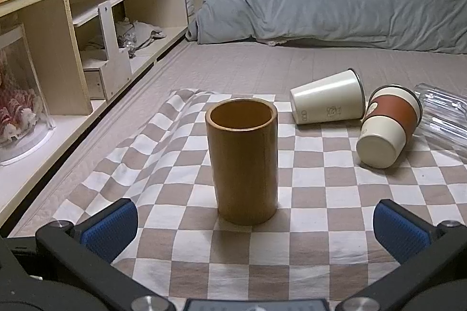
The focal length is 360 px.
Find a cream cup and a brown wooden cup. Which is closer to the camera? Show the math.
Cream cup: at (327, 97), depth ≈ 53.0 cm
Brown wooden cup: at (242, 161), depth ≈ 33.8 cm
Compare the depths: 33.8 < 53.0
Closer to the camera: brown wooden cup
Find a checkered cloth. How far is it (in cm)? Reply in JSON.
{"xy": [319, 200], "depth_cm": 40.7}
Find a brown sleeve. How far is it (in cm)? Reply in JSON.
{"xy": [395, 106], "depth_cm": 45.9}
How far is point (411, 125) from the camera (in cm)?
45.9
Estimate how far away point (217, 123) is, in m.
0.363
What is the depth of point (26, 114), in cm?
55.8
